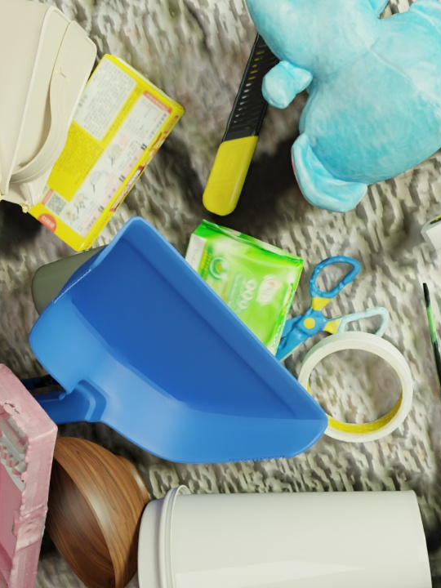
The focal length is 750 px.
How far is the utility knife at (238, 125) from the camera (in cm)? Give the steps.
Edges: (269, 49), (215, 214)
Real span across the line of sight ≈ 13.8 cm
Span in the image = √((269 - 215)² + (214 - 49)²) = 174 px
Distance from the camera = focal length × real span / span in the image = 750 × 13.8 / 174 = 59.5 cm
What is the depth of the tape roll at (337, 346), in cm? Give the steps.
Edges: (297, 380), (412, 380)
Real span across the line of sight ≈ 9.5 cm
Span in the image = 412 - 297 = 115 px
Distance from the camera = focal length × real span / span in the image = 750 × 9.5 / 115 = 62.0 cm
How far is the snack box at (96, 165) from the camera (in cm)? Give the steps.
Edges: (146, 78), (44, 226)
Real span across the line of sight ≈ 15.2 cm
Span in the image = √((146 - 44)² + (226 - 78)²) = 180 px
Distance from the camera = focal length × real span / span in the image = 750 × 15.2 / 180 = 63.3 cm
